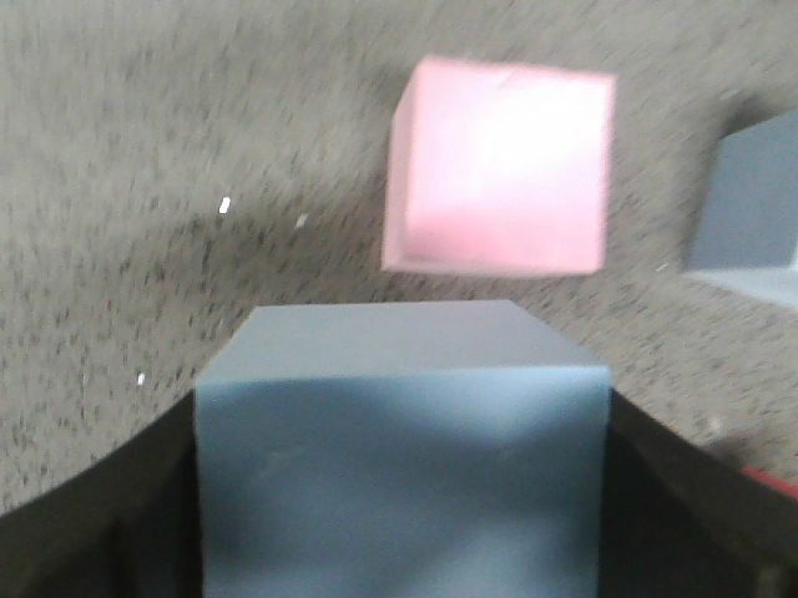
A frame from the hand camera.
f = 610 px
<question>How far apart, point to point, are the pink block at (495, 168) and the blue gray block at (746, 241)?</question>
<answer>10.5 cm.</answer>
